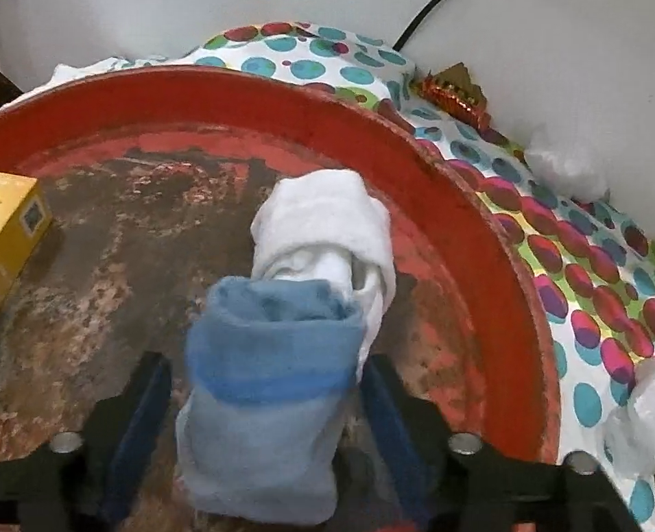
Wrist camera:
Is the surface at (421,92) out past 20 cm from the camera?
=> yes
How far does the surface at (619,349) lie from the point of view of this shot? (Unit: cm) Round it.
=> 21
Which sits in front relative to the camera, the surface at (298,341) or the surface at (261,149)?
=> surface at (298,341)
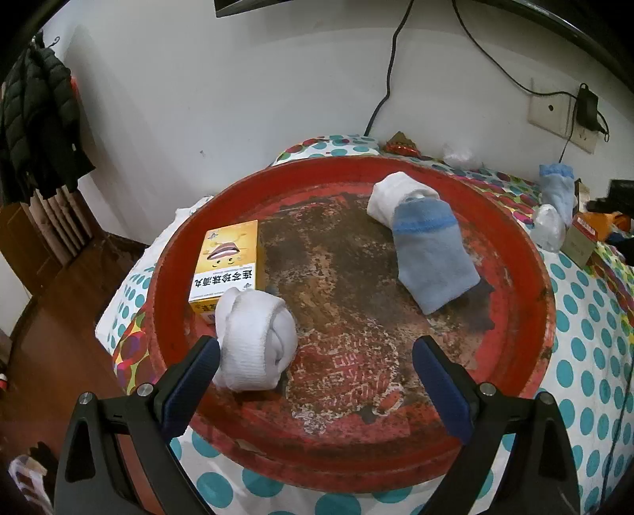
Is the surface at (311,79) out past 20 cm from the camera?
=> yes
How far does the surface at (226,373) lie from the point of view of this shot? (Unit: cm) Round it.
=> 11
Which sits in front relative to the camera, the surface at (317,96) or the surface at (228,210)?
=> surface at (228,210)
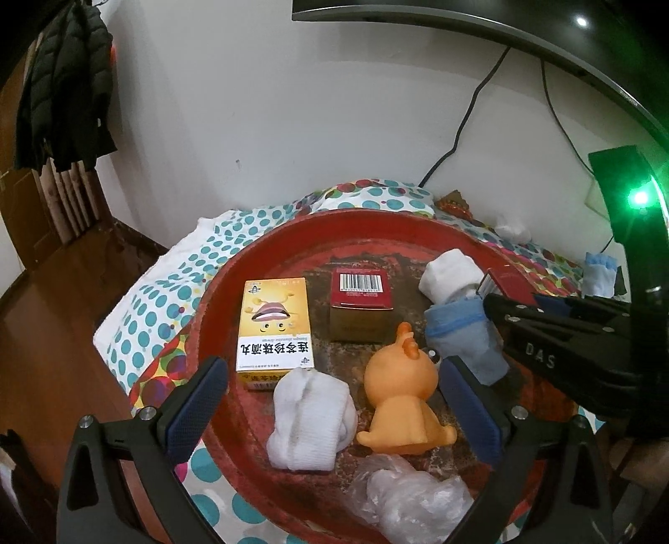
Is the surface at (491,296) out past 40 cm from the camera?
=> no
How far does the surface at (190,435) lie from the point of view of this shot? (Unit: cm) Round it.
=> 7
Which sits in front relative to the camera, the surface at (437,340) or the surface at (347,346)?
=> surface at (437,340)
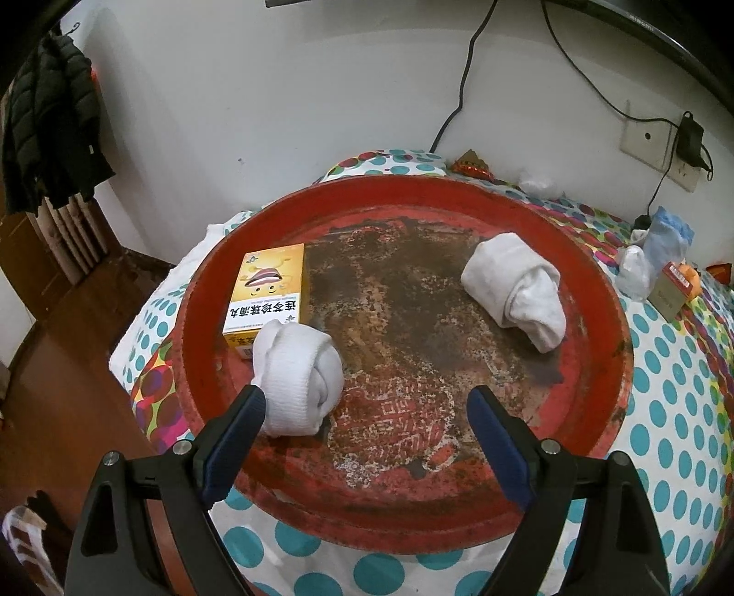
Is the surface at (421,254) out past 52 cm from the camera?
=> no
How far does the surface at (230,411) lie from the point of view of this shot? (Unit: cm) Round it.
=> 9
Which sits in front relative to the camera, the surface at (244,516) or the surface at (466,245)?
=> surface at (244,516)
